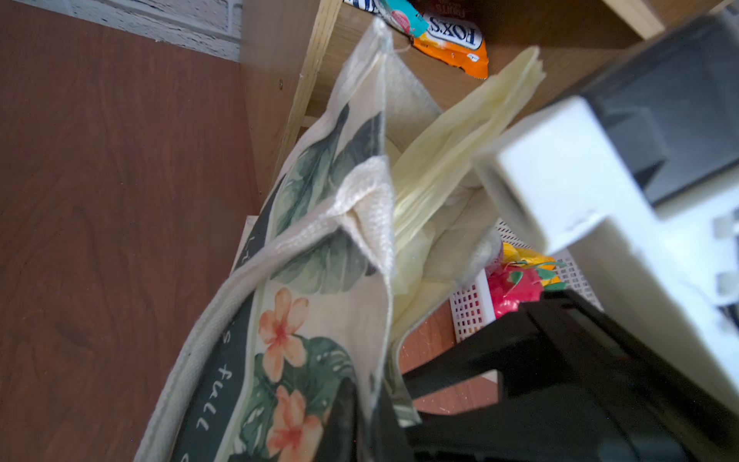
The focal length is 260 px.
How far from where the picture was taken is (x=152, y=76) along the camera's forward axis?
0.345m

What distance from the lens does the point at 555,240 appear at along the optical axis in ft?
0.217

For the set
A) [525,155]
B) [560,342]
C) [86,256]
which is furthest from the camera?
[86,256]

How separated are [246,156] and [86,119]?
6.52 inches

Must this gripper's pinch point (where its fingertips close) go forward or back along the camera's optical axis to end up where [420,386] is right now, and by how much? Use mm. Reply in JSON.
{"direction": "forward", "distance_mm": 21}

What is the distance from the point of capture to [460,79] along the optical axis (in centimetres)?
35.3

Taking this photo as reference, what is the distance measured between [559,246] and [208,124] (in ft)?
1.372

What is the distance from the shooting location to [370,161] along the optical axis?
87 millimetres

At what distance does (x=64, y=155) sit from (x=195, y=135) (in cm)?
12.5

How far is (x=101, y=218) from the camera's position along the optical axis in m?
0.268

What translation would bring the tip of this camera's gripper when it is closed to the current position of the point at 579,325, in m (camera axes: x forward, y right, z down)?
(0.007, 0.086, -0.020)

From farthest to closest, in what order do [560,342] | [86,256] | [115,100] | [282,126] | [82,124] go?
1. [115,100]
2. [82,124]
3. [86,256]
4. [282,126]
5. [560,342]

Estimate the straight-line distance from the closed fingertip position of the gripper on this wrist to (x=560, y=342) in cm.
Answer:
7.5

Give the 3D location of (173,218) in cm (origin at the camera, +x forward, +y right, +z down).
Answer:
(29.7, -21.7, -2.4)

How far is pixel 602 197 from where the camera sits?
0.058 metres

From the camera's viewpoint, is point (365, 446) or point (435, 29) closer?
point (365, 446)

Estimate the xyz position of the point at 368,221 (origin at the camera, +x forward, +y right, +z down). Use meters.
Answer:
(0.085, 0.002, -0.006)

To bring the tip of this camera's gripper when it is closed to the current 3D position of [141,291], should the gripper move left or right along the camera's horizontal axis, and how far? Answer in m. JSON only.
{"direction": "left", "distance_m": 0.222}

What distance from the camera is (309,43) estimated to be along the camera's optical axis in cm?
15.6

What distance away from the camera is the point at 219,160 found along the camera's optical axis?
1.131ft

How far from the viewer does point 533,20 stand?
12.91 inches

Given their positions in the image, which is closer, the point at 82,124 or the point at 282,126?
the point at 282,126

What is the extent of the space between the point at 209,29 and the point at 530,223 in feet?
1.668

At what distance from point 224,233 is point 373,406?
0.302m

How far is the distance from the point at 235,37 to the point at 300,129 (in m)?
0.312

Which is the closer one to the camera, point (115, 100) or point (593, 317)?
point (593, 317)

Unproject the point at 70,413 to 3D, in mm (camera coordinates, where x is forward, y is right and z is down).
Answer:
(214, -243, 134)
